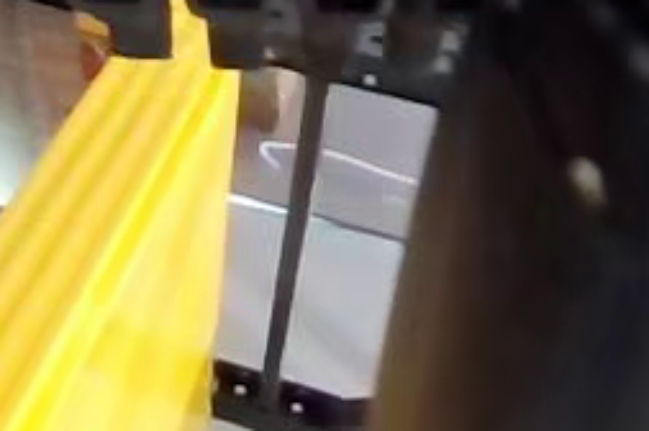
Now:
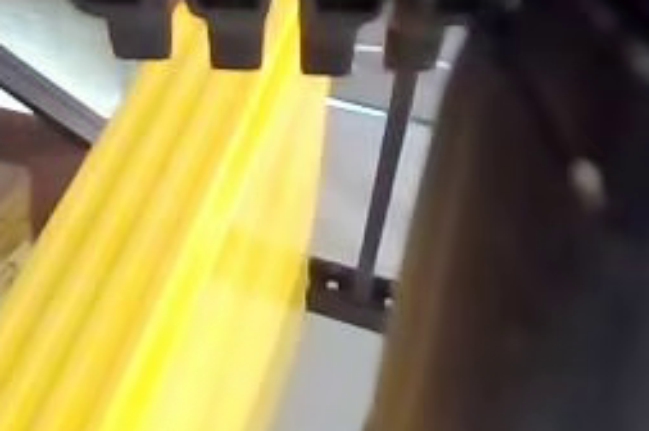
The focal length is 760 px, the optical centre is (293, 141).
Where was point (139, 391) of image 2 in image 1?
out of view
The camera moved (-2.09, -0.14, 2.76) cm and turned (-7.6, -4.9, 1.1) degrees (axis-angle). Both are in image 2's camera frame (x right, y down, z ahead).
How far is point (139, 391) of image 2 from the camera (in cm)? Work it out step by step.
Same point in image 1: out of view, so can't triangulate
Depth ≈ 21.9 cm
